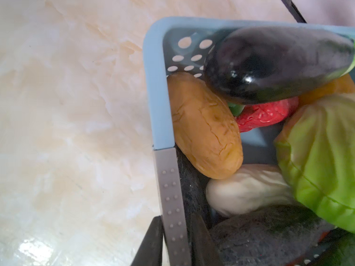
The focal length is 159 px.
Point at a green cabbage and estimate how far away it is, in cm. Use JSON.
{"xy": [339, 167], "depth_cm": 9.4}
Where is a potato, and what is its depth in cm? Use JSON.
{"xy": [203, 125], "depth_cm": 10.1}
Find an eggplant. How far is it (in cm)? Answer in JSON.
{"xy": [277, 63], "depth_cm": 8.2}
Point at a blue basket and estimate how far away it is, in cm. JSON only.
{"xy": [159, 86], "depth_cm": 7.8}
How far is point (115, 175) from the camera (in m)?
0.15
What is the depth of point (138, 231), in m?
0.15
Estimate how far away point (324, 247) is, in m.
0.14
